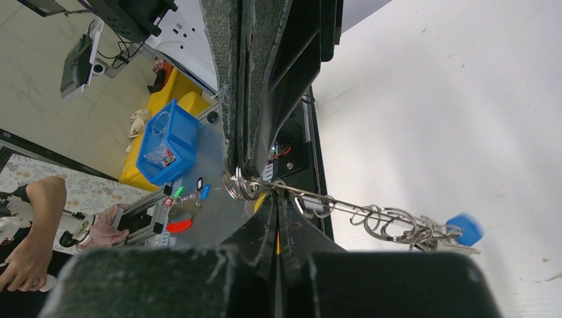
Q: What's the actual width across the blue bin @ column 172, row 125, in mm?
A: 245
